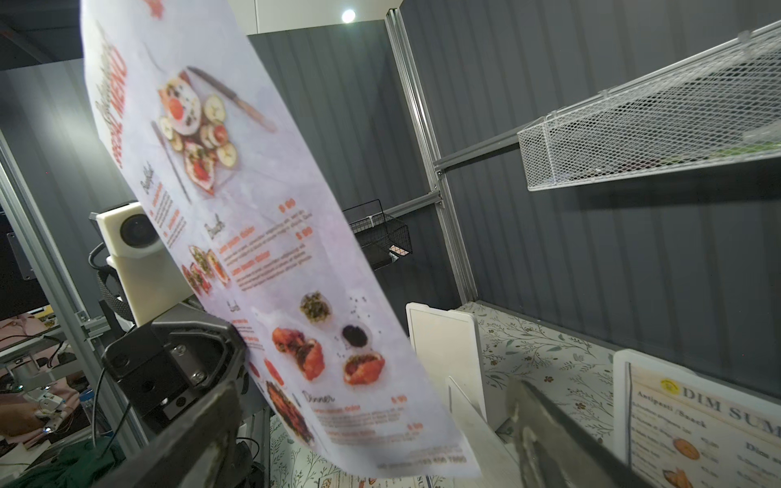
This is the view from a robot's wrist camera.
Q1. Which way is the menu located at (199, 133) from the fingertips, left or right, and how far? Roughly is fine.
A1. left by 6 centimetres

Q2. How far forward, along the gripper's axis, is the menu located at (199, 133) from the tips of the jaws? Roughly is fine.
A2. 4 centimetres

